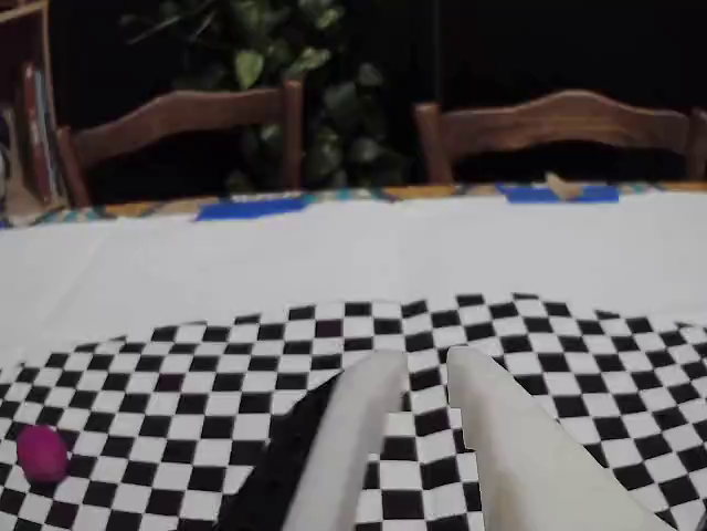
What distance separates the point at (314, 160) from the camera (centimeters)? about 98.9 cm
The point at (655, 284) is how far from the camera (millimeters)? about 447 mm
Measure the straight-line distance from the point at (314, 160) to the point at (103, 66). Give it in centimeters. about 51.0 cm
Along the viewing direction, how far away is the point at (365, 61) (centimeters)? about 100.8 cm
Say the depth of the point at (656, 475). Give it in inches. about 10.6 in
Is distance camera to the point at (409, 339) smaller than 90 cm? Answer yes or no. yes
